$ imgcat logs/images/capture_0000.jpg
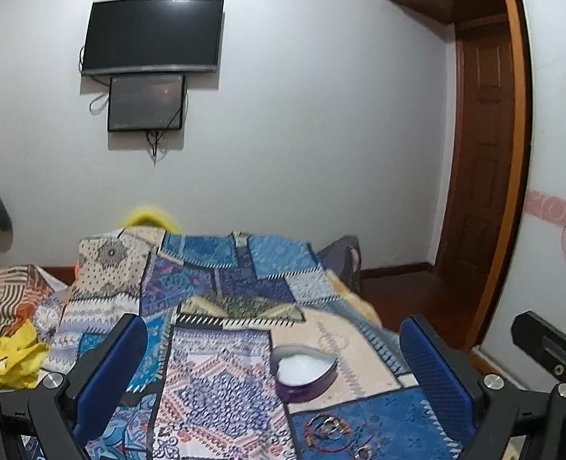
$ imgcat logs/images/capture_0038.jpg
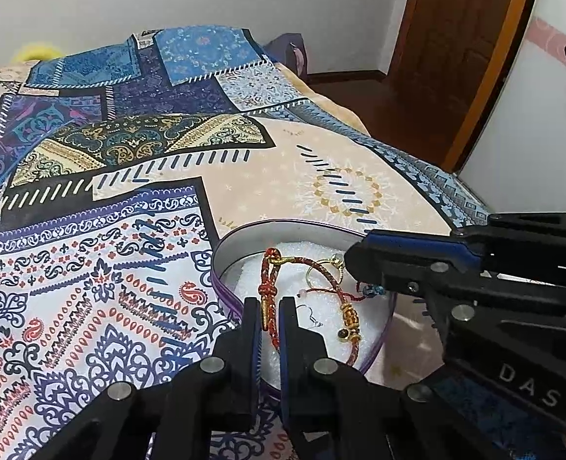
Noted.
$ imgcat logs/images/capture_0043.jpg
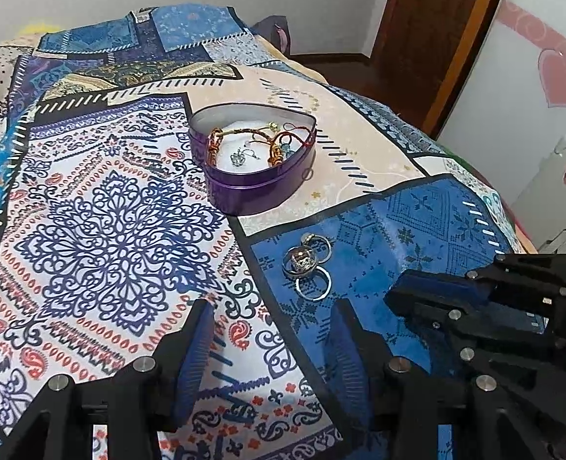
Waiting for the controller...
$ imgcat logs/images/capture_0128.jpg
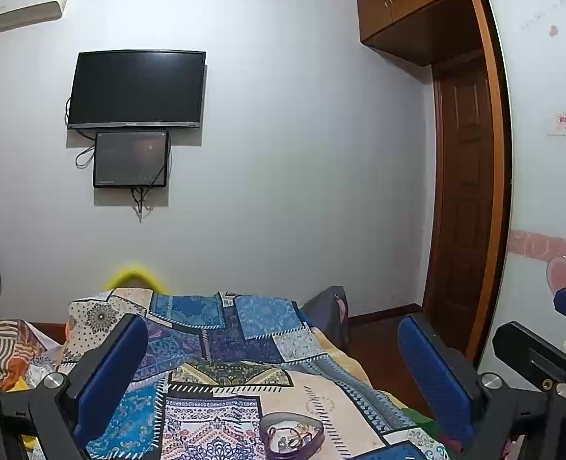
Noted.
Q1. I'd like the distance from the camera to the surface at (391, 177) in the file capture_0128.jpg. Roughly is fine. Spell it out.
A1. two hundred two centimetres

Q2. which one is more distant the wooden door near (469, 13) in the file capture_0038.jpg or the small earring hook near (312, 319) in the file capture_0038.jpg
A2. the wooden door

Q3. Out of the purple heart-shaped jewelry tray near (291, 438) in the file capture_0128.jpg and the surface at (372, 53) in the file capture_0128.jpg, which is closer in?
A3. the purple heart-shaped jewelry tray near (291, 438) in the file capture_0128.jpg

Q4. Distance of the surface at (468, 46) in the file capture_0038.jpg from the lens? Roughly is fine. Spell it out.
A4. one hundred twenty-one centimetres

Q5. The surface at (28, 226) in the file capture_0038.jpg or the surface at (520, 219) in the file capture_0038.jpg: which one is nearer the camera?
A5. the surface at (520, 219) in the file capture_0038.jpg

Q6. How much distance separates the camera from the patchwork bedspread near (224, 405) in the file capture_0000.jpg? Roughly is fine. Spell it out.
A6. thirty-four centimetres

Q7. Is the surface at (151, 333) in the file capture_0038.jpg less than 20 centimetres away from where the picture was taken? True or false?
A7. true

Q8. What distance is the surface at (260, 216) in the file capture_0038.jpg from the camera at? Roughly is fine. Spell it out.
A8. twenty-one centimetres

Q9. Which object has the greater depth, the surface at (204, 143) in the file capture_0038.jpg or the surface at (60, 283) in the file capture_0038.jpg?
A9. the surface at (204, 143) in the file capture_0038.jpg

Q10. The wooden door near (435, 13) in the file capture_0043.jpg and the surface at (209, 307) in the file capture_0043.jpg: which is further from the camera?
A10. the wooden door near (435, 13) in the file capture_0043.jpg

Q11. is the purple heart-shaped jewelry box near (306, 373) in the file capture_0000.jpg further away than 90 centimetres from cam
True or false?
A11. false

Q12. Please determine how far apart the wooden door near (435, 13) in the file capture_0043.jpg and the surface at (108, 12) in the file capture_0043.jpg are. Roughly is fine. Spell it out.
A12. one hundred seventy-five centimetres

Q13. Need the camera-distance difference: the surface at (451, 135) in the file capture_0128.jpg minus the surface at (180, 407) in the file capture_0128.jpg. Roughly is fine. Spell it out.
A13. one hundred forty-six centimetres

